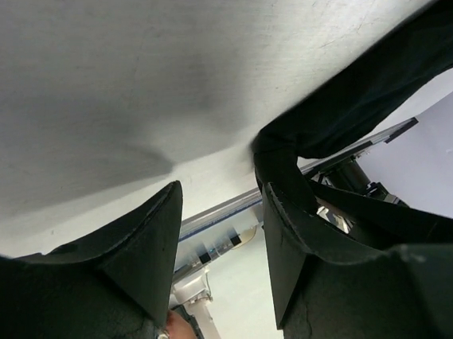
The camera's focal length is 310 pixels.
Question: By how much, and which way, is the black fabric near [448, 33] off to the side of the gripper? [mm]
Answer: My estimate is 108 millimetres right.

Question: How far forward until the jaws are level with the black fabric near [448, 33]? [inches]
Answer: 2.3 inches forward.

